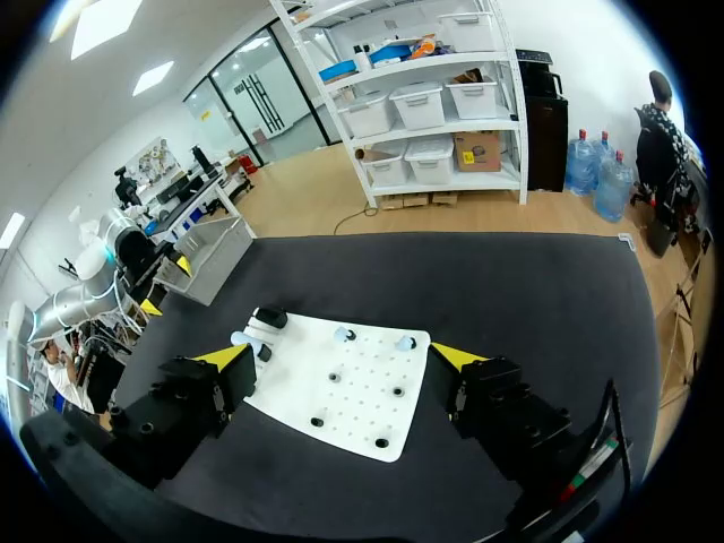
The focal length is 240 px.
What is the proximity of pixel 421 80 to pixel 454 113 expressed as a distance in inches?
15.96

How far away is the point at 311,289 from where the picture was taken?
403mm

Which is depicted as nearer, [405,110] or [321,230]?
[405,110]

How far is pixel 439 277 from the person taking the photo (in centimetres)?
32.0

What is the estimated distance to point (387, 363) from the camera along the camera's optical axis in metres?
0.260

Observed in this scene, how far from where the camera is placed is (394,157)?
58.60 inches

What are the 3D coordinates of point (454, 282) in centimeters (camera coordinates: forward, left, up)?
(30.5, -14.5, -2.5)

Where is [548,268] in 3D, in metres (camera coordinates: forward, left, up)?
(0.249, -0.281, -0.007)

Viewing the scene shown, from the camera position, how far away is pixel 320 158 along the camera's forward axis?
3.169m

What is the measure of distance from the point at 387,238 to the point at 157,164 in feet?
15.381

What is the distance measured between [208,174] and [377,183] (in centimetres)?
260.4

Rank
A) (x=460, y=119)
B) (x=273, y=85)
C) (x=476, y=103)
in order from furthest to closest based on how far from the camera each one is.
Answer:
(x=273, y=85) > (x=460, y=119) > (x=476, y=103)

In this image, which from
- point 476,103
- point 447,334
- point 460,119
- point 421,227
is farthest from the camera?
point 421,227

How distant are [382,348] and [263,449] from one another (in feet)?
0.704

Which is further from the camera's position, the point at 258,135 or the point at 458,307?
the point at 258,135

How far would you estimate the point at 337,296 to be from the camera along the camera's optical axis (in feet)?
1.210

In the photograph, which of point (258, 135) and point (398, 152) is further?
point (258, 135)

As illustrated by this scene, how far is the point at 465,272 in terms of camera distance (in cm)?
30.9

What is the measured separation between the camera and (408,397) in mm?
222

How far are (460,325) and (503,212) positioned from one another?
4.698ft

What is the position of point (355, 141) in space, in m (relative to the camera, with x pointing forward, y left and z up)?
(1.432, -0.052, 0.802)

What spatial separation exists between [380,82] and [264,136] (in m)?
3.036

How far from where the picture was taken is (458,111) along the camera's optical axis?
1.068m
